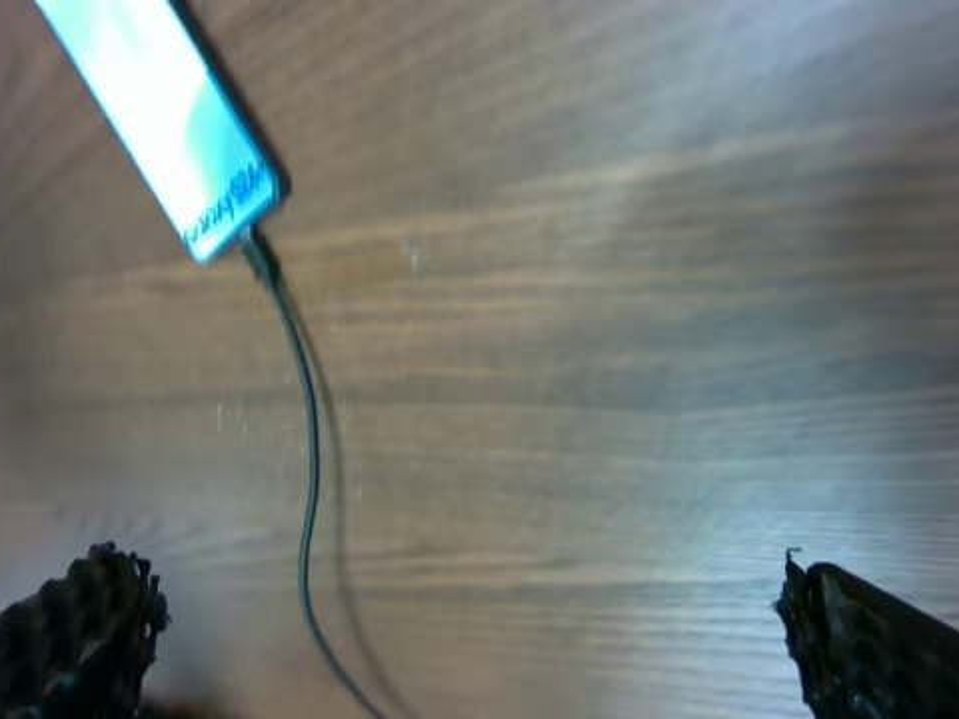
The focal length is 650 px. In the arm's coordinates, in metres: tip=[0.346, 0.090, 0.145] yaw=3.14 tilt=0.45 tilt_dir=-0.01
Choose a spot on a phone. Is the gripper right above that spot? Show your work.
Phone: at (170, 120)
Going straight down, the gripper lands at: (684, 292)
Offset right in the image ≈ -0.229 m
Offset up in the image ≈ 0.049 m
Image right, in the arm's axes = (cos(yaw), sin(yaw)) = (cos(3.14), sin(3.14)) = (-1.000, 0.002)
Image up, in the arm's axes = (-sin(yaw), cos(yaw)) = (-0.002, -1.000)
Move = offset right × image right + offset up × image up = -0.229 × (-1.000, 0.002) + 0.049 × (-0.002, -1.000) = (0.229, -0.049) m
Target = tip + move = (0.346, 0.090) + (0.229, -0.049) = (0.575, 0.041) m
Distance to move = √(0.229² + (-0.049)²) = 0.234 m
Lined up (within 0.02 m)? 0.234 ≥ 0.02, so no
